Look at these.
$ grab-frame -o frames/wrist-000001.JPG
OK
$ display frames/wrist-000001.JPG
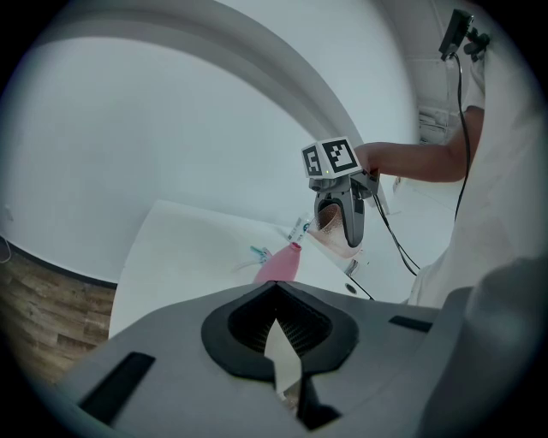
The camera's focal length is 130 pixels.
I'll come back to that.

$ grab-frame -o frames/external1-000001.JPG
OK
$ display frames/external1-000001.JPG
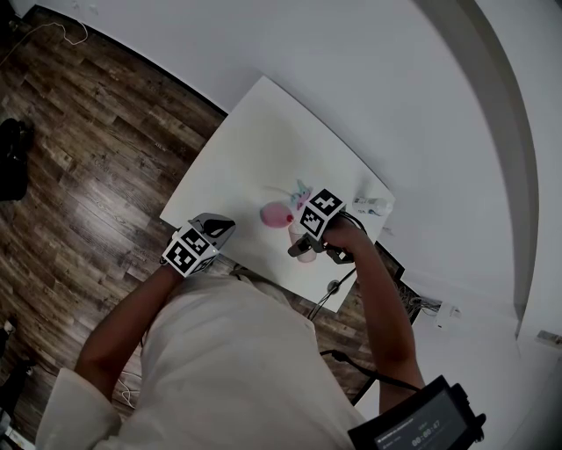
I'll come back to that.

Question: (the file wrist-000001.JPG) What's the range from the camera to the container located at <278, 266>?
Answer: 251 millimeters

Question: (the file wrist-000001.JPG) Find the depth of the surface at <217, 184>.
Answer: 536 millimeters

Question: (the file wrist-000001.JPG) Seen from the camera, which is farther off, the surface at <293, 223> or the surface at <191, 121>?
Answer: the surface at <293, 223>

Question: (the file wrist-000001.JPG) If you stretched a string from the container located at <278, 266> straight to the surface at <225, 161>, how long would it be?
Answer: 479 millimeters

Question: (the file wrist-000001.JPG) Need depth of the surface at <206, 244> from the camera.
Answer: 340 millimeters

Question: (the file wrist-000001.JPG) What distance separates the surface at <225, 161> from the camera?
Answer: 505 millimeters

